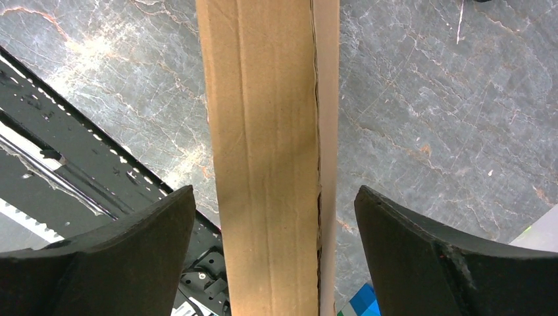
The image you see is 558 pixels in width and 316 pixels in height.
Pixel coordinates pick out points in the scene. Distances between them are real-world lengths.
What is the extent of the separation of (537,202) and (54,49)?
2.221 ft

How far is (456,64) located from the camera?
13.81 inches

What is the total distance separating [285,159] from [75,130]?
26.2cm

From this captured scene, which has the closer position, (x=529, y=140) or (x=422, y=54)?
(x=422, y=54)

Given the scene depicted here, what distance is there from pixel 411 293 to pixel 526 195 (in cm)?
50.1

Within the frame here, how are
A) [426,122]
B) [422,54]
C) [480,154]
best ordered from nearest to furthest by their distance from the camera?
[422,54], [426,122], [480,154]

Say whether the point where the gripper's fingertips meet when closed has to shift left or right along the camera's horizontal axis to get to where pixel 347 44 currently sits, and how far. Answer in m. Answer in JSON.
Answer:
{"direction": "right", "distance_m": 0.080}

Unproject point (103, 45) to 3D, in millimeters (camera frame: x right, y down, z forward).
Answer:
(-166, -108, 269)

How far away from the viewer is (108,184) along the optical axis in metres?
0.307

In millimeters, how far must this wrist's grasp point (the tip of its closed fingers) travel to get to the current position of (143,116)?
209

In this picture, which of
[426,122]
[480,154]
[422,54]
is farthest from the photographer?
[480,154]

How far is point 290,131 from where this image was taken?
0.125 meters

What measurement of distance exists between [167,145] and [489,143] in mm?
430

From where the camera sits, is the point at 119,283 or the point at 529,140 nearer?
the point at 119,283

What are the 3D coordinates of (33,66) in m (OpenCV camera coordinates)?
(-0.227, -0.086, 0.262)

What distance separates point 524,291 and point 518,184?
0.504 m

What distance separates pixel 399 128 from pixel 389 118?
0.020 metres

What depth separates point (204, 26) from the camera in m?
0.110

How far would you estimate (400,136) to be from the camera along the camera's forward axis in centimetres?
36.5

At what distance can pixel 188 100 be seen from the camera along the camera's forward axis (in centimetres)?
29.9

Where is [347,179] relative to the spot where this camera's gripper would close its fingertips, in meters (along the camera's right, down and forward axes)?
(0.091, 0.010, 0.218)

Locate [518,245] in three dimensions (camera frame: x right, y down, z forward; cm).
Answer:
(40.7, 14.6, 47.6)

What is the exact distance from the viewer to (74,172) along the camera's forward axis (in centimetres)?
29.6

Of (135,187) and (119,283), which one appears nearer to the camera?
(119,283)

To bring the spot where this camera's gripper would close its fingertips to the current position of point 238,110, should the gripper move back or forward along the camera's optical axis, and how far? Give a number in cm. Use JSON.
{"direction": "back", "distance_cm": 2.9}

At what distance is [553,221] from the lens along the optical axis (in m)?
0.478

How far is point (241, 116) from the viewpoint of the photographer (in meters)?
0.121
